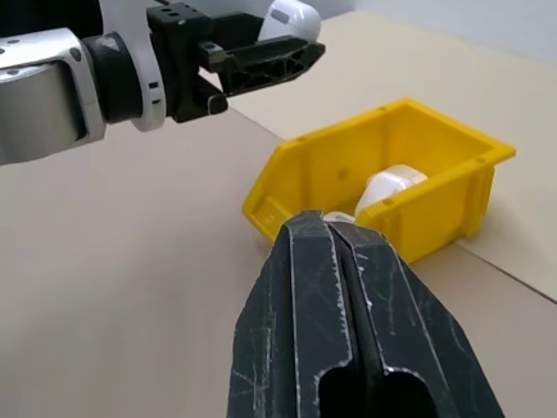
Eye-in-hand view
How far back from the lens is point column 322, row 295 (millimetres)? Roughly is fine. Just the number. 66
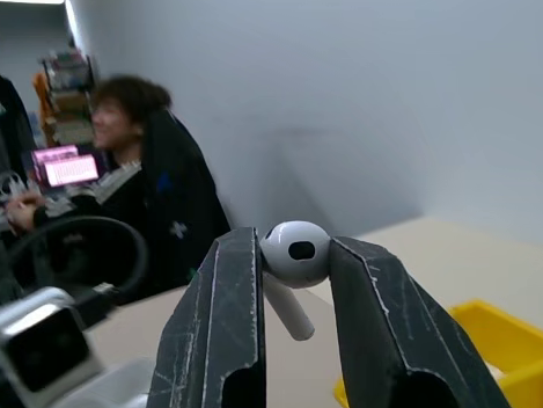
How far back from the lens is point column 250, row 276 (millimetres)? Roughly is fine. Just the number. 74
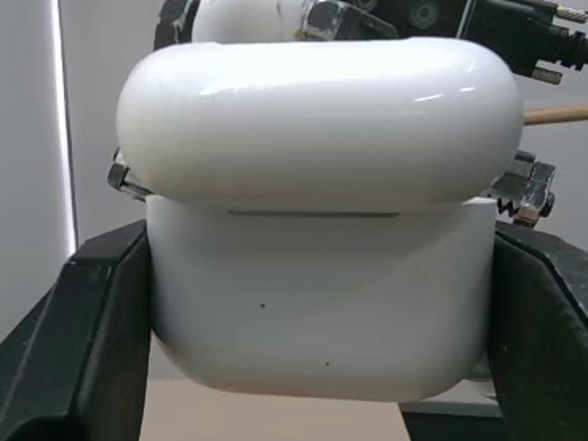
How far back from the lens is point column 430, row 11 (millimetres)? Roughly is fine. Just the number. 178
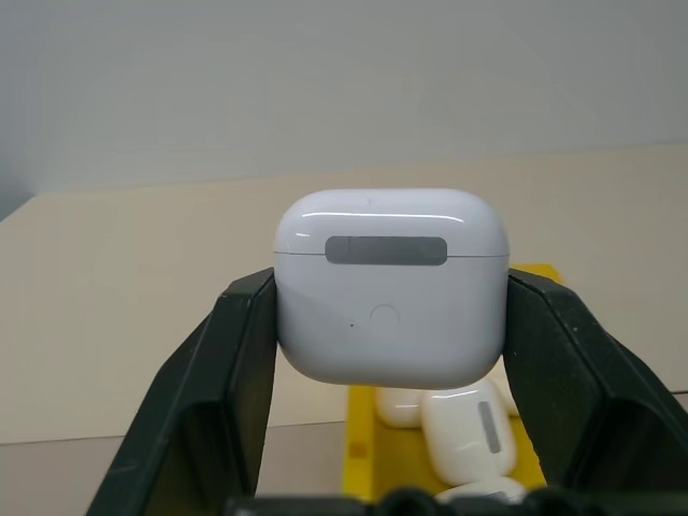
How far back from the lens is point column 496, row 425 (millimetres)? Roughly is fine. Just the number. 207
